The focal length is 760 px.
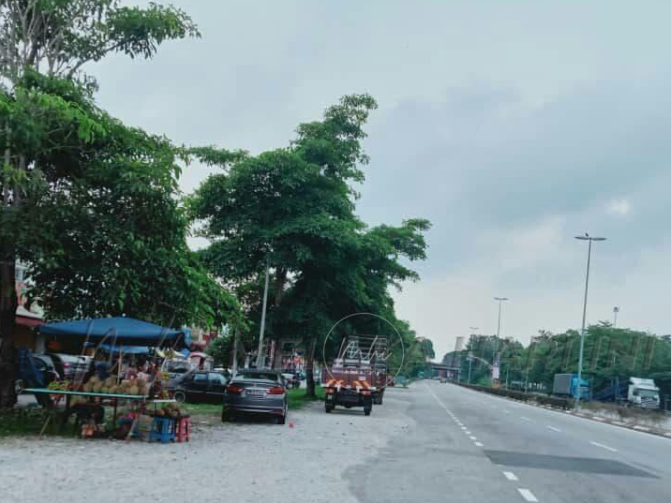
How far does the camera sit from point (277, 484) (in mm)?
10787

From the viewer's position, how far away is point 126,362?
948 inches

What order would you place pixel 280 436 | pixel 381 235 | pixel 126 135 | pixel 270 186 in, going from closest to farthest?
pixel 126 135 → pixel 280 436 → pixel 270 186 → pixel 381 235

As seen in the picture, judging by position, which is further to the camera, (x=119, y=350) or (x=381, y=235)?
(x=381, y=235)

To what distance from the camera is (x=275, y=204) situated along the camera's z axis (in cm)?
3334

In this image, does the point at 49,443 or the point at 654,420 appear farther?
the point at 654,420

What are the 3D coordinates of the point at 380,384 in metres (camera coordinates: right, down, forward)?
(1.87, 5.58, 32.10)

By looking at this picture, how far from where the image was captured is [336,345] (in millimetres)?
37904

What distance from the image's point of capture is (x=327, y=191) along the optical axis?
112 ft

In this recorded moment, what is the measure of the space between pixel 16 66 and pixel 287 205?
1688 centimetres

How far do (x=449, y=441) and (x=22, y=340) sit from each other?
103 ft

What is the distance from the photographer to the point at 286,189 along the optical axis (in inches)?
1304

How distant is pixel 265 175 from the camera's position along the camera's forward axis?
3284 centimetres

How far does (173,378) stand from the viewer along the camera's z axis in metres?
31.7

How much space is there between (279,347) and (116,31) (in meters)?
22.3

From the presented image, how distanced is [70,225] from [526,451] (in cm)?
1126

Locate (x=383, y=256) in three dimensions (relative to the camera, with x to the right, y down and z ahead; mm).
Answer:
(2491, 241, 39349)

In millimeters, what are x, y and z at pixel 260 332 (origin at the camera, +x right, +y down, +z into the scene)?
(-3708, 3966, 37844)

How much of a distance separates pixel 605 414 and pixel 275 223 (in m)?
23.6

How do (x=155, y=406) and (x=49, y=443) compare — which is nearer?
(x=49, y=443)

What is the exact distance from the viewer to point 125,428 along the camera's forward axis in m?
15.4

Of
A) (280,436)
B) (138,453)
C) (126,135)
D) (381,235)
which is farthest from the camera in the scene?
(381,235)

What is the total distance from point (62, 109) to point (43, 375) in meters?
14.4
